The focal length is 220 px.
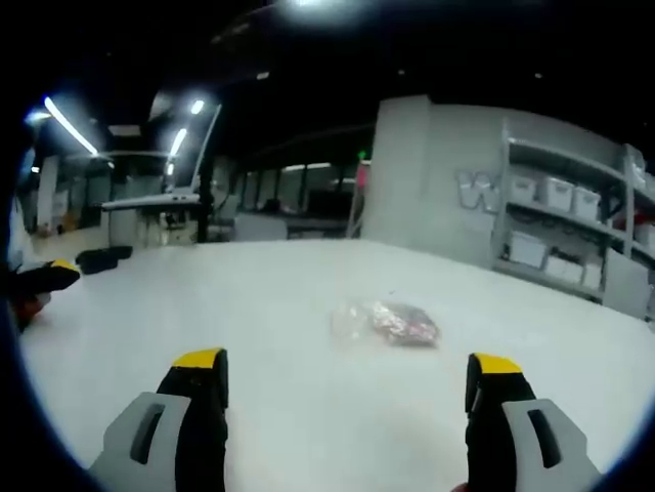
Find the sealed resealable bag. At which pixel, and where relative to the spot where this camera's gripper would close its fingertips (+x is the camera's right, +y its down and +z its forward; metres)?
(387, 322), offset (0.045, 0.028, 0.124)

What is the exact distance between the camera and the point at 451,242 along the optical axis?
2353mm

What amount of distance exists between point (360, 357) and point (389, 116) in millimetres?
3368

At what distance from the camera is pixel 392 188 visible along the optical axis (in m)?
2.796

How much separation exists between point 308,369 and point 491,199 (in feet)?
8.649

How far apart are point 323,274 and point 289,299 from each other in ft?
0.524

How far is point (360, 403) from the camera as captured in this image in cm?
13.8

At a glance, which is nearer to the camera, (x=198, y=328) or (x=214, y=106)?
(x=198, y=328)

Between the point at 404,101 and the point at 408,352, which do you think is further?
the point at 404,101

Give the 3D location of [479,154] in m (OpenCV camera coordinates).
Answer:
(1.677, -1.207, 2.040)

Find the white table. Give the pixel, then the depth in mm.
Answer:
[256,297], 294 mm

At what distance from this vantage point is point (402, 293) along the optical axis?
39.9 centimetres

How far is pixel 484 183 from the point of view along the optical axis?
2046 millimetres

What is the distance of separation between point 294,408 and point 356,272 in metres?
0.397

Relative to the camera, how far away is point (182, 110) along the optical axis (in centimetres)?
41.7

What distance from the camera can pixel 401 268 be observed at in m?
0.617

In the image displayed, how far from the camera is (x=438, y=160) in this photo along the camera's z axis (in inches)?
93.71

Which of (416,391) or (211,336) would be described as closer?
(416,391)

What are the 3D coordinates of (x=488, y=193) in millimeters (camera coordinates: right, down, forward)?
(1701, -700, 2016)
